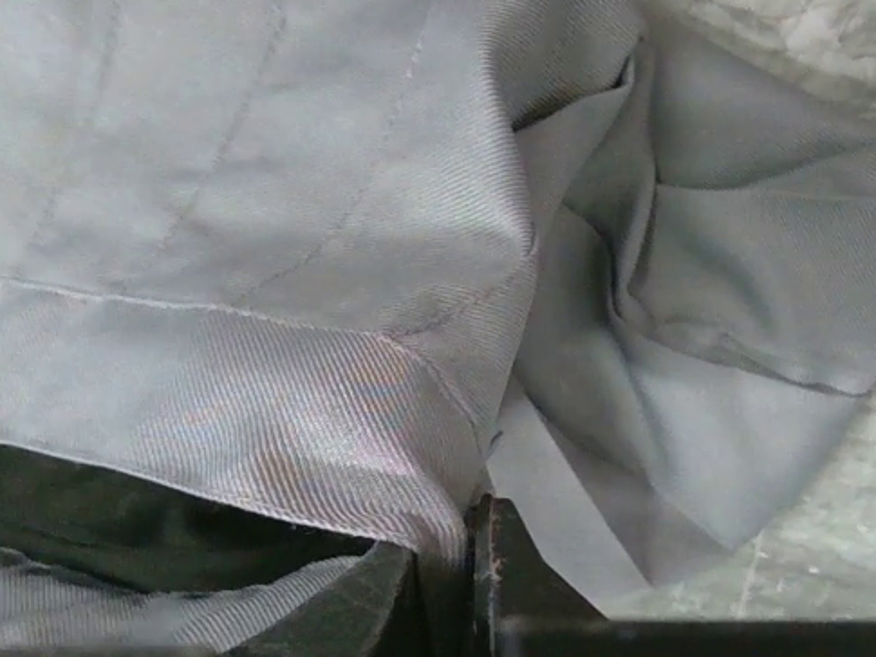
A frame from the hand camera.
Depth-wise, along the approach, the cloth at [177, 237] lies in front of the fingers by 0.070 metres.
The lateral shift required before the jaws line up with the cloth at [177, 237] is 0.071 metres to the left.
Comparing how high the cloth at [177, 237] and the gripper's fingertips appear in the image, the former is higher.
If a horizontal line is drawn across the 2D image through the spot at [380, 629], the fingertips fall above it.
